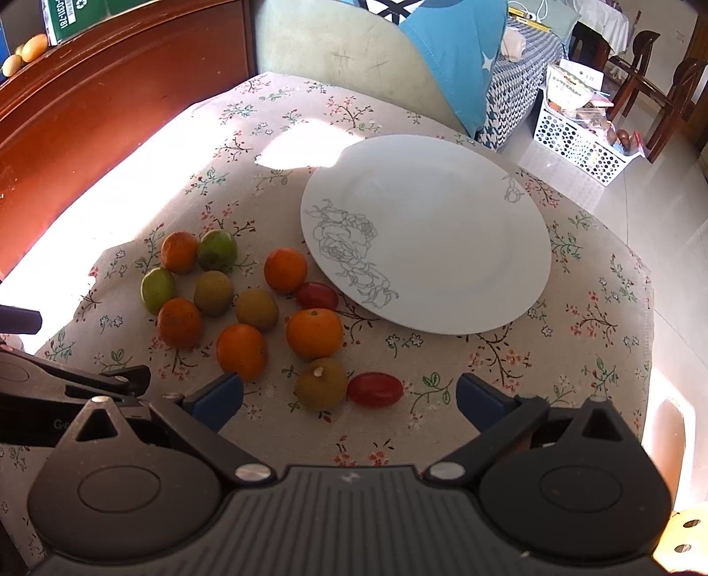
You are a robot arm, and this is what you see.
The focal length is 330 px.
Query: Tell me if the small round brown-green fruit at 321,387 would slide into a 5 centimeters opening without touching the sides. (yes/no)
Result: yes
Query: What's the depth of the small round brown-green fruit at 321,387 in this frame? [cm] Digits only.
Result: 16.8
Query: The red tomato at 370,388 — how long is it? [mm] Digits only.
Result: 31
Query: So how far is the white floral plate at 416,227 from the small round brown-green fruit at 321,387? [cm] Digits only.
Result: 14.7
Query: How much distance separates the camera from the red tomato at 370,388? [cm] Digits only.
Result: 17.7
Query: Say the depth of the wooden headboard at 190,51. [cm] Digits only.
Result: 28.1
